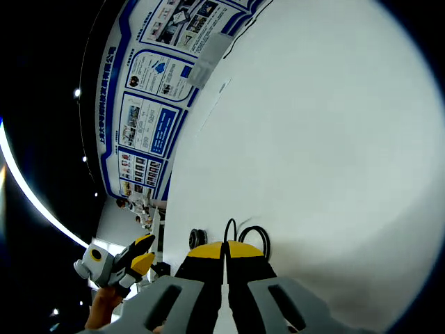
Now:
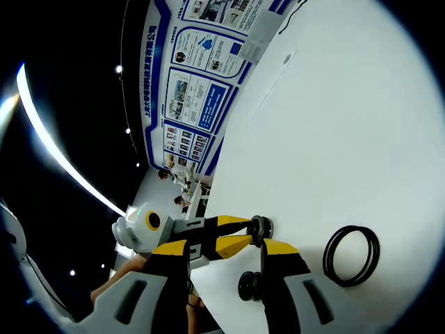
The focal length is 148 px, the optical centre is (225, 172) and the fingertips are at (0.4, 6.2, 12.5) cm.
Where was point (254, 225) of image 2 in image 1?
[192, 237]
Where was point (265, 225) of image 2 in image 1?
[200, 236]
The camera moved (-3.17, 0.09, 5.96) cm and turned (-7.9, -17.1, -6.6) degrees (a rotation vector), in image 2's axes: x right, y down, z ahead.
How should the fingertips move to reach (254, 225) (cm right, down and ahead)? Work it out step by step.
Match in image 1: (192, 237)
Lens distortion: too large to triangulate
Depth by eye ≈ 18.2 cm
Right of the camera ≈ 3.9 cm
Down from the camera ≈ 7.0 cm
Offset = (right, down, depth) - fingertips = (3.9, 7.0, 18.2) - (0.4, 6.2, 12.5) = (3.5, 0.8, 5.7) cm
Would the fingertips close on that exact spot? no
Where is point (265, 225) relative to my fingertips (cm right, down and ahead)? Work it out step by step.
Match in image 1: (200, 236)
Lens distortion: too large to triangulate
Depth by eye ≈ 17.1 cm
Right of the camera ≈ 5.0 cm
Down from the camera ≈ 6.7 cm
Offset = (right, down, depth) - fingertips = (5.0, 6.7, 17.1) - (0.4, 6.2, 12.5) = (4.6, 0.5, 4.6) cm
Would the fingertips close on that exact spot? no
